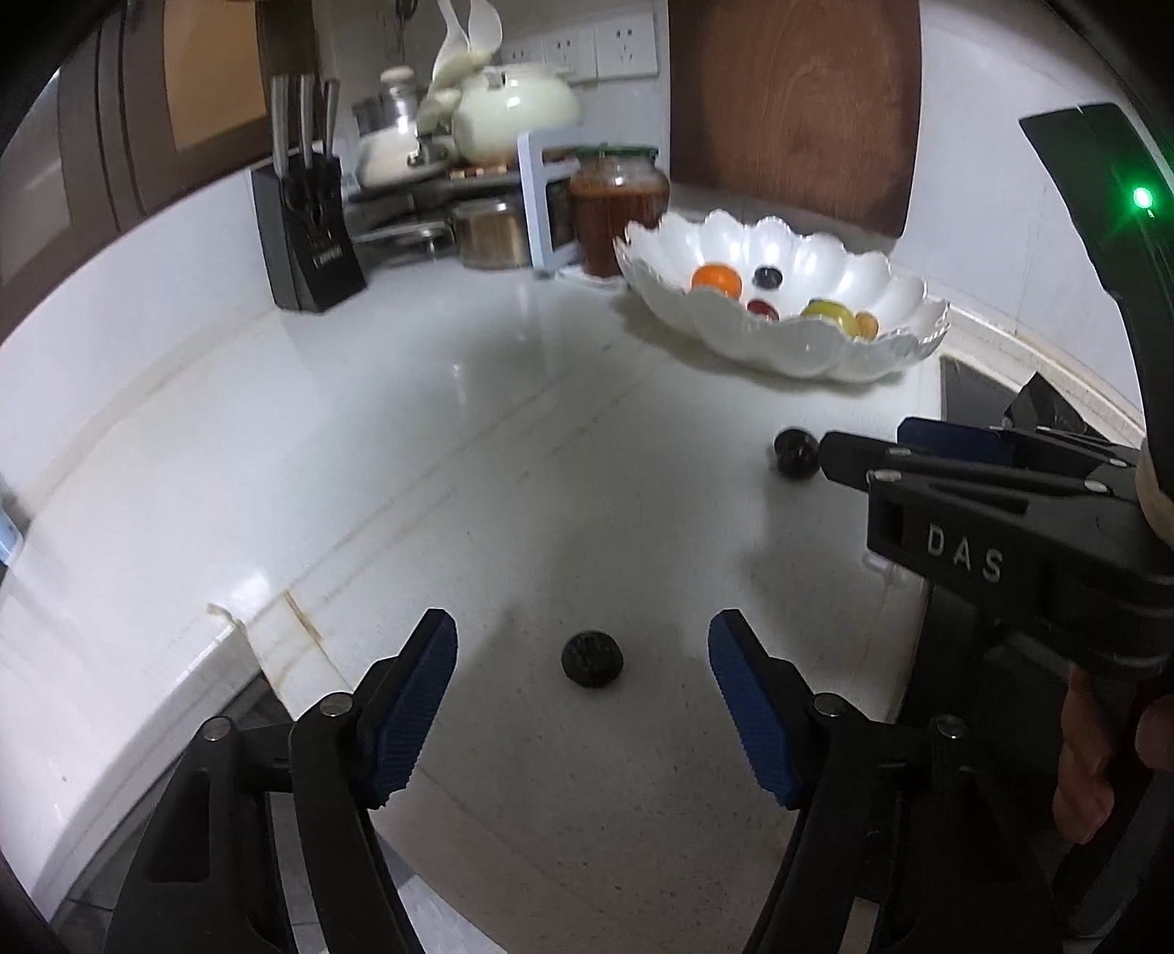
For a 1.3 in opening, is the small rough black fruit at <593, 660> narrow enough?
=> yes
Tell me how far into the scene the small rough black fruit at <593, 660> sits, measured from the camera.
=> 6.1 in
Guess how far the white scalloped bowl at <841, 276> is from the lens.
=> 14.5 in
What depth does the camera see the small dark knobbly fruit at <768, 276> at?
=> 15.0 in
